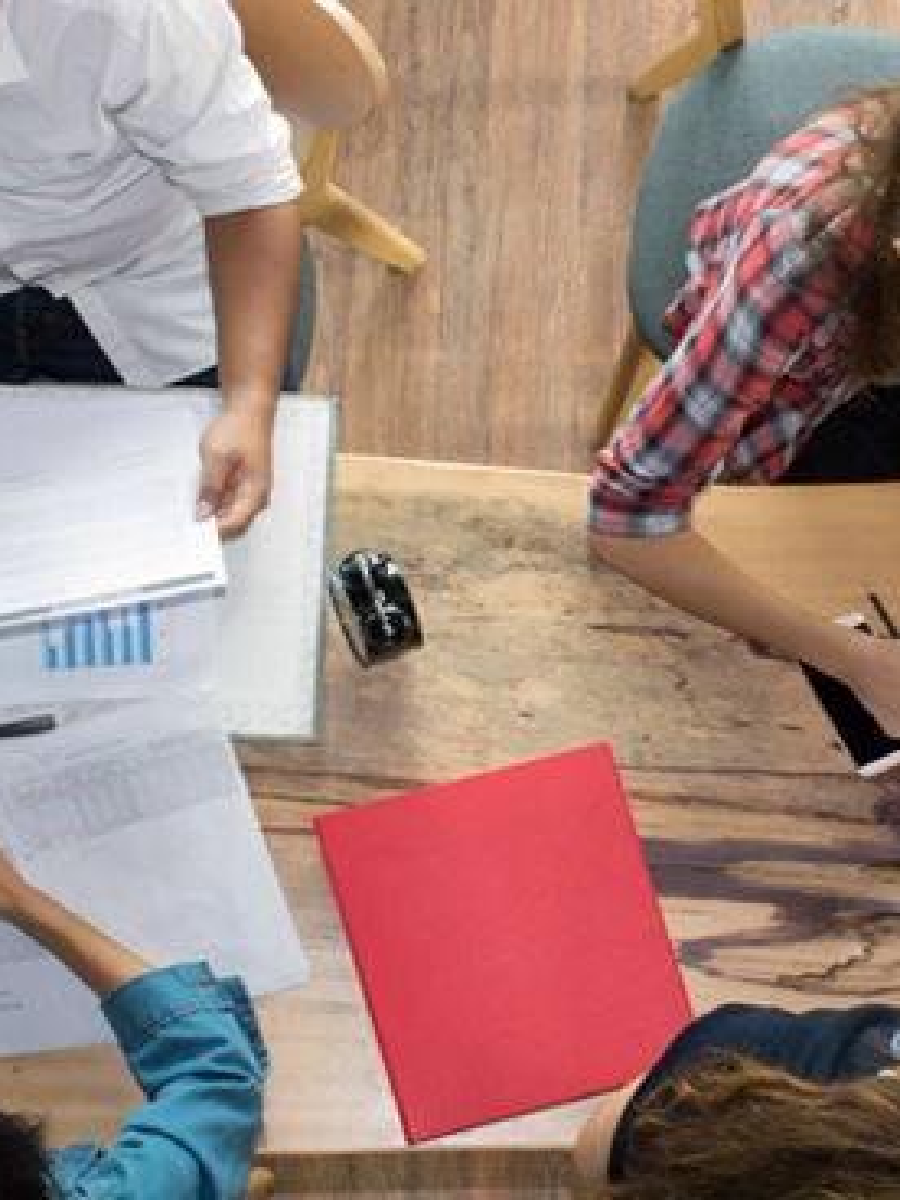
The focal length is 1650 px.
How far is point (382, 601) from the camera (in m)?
1.398
